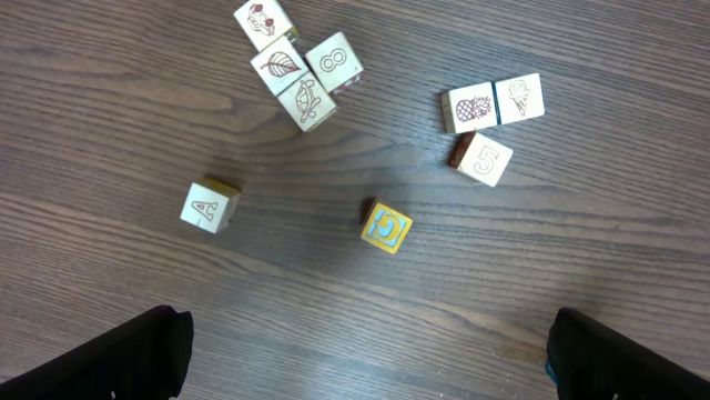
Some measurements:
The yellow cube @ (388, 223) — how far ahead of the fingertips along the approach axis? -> That'd be 0.160 m.
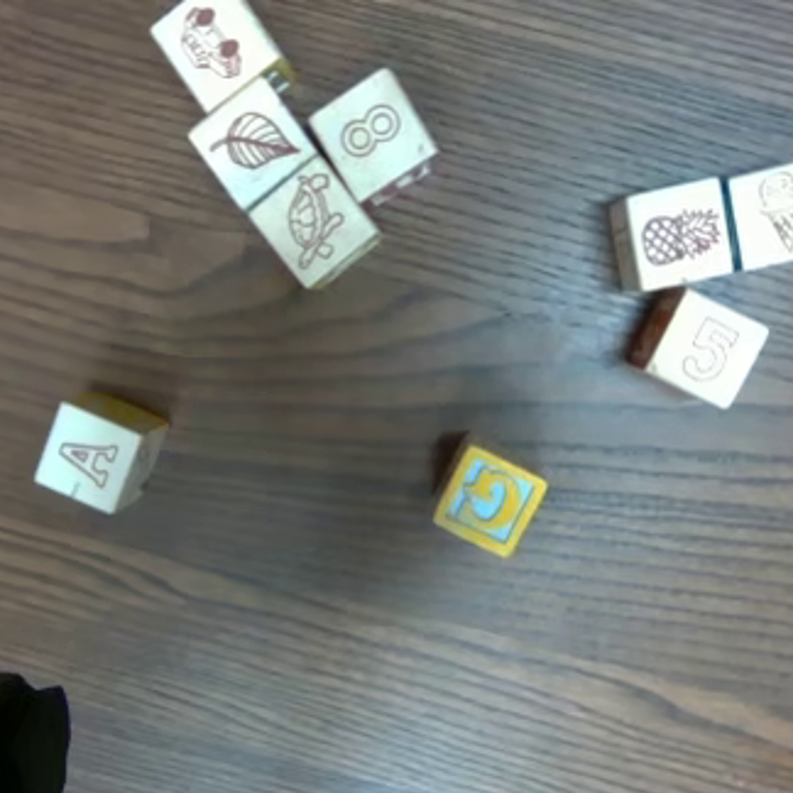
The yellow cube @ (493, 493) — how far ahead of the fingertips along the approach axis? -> That'd be 0.160 m.
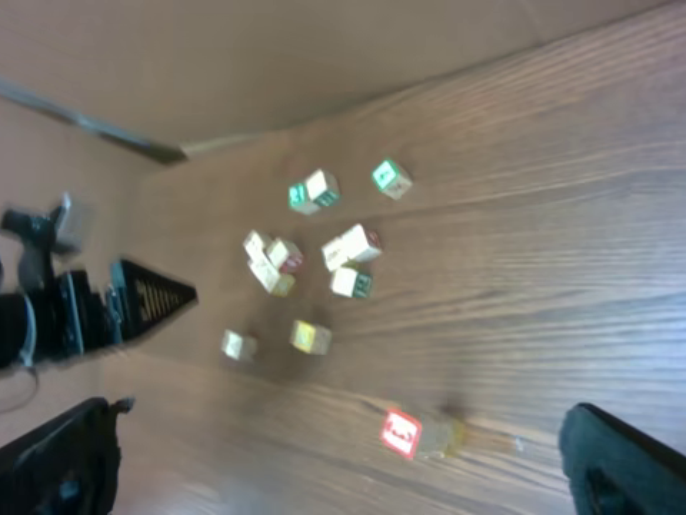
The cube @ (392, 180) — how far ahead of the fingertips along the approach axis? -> That'd be 0.440 m.
